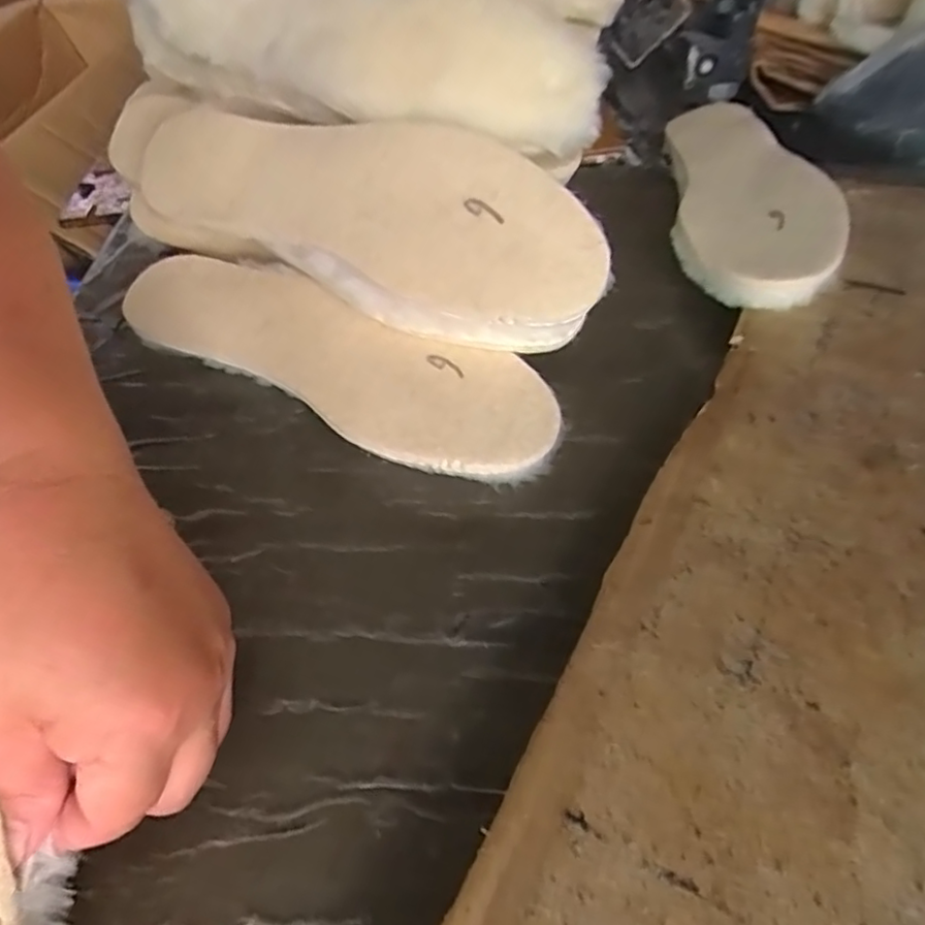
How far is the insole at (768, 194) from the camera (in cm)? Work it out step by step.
Edge pixels: (741, 104), (741, 307)
Physical size ≈ 14.3 cm
Size in pixels = 307 − 104 = 203 px
Focal length ≈ 650 px
Distance = focal length × physical size ÷ size in pixels = 650 × 14.3 ÷ 203 = 45.8 cm
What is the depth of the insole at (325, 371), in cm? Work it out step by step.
Edge pixels: (132, 283), (557, 443)
Physical size ≈ 25.5 cm
Size in pixels = √((557 − 132)² + (443 − 283)²) = 454 px
Distance = focal length × physical size ÷ size in pixels = 650 × 25.5 ÷ 454 = 36.5 cm
